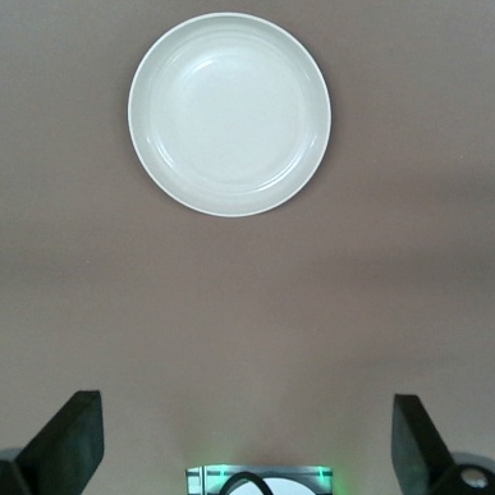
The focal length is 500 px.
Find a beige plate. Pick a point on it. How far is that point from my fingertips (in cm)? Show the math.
Where the fingertips would meet: pixel (252, 404), depth ≈ 16.4 cm
Beige plate: pixel (229, 113), depth ≈ 50.4 cm
Ahead = object depth - fingertip depth = 50.4 - 16.4 = 34.0 cm
Right of the fingertips ≈ -4.5 cm
Down from the fingertips ≈ -17.3 cm
Straight-line distance = sqrt(ahead^2 + right^2 + down^2) = sqrt(34.0^2 + (-4.5)^2 + (-17.3)^2) = 38.4 cm
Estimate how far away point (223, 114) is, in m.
0.504
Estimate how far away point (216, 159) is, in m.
0.519
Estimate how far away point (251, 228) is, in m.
0.547
